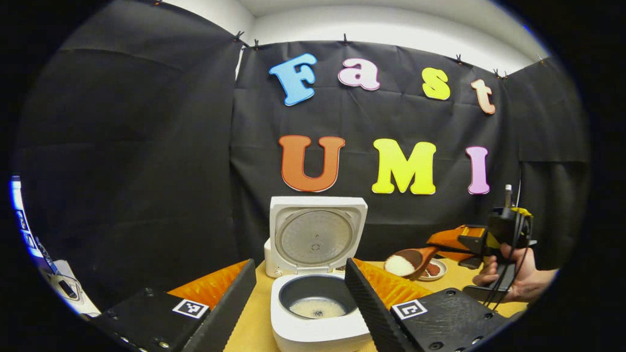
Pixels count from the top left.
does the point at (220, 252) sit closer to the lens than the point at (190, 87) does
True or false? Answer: false
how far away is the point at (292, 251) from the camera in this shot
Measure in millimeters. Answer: about 441 mm
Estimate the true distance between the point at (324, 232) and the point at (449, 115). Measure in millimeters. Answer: about 950 mm
